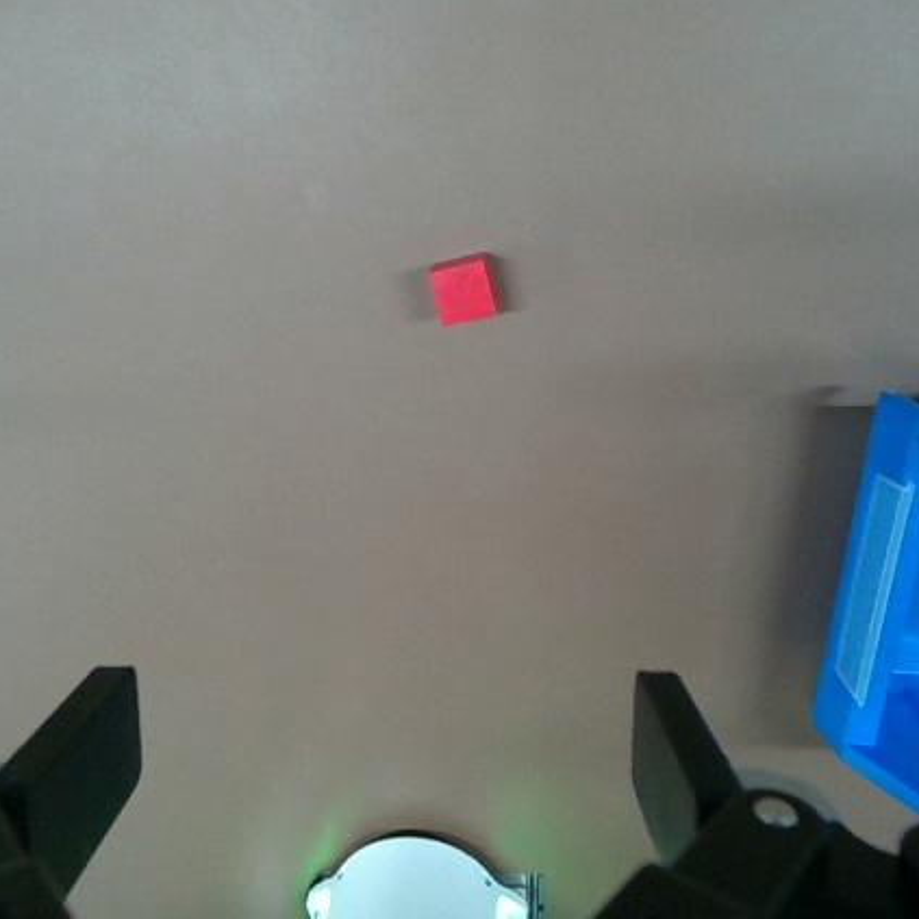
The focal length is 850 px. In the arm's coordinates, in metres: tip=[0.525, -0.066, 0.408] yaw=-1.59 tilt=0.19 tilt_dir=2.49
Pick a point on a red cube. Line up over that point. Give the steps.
Red cube: pixel (466, 285)
Where the gripper would land: (496, 351)
Offset right in the image ≈ -0.018 m
Offset up in the image ≈ 0.046 m
Image right, in the arm's axes = (cos(yaw), sin(yaw)) = (cos(-1.59), sin(-1.59)) = (-0.019, -1.000)
Image up, in the arm's axes = (-sin(yaw), cos(yaw)) = (1.000, -0.019)
Move = offset right · image right + offset up · image up = -0.018 · (-0.019, -1.000) + 0.046 · (1.000, -0.019) = (0.046, 0.017) m
Target = tip + move = (0.525, -0.066) + (0.046, 0.017) = (0.571, -0.049) m
Distance to move = √(0.046² + 0.017²) = 0.049 m
Lined up to begin with (within 0.02 m)? 0.049 ≥ 0.02, so no
